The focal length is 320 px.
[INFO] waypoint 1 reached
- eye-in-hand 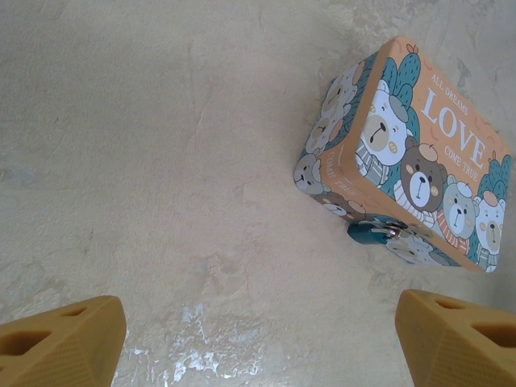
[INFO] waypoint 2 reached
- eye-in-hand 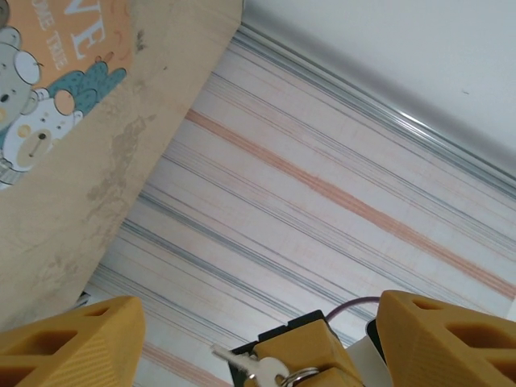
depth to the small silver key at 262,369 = 128 millimetres
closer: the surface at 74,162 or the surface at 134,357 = the surface at 134,357
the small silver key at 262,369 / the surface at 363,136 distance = 754 millimetres
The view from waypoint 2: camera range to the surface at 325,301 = 762 millimetres
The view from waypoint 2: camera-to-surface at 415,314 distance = 74 millimetres
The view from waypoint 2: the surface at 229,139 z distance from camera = 764 millimetres
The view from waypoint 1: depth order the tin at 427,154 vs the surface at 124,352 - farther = the tin at 427,154
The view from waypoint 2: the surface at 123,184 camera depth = 552 millimetres
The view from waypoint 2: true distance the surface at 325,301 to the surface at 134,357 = 737 millimetres
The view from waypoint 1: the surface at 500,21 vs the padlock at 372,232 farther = the surface at 500,21
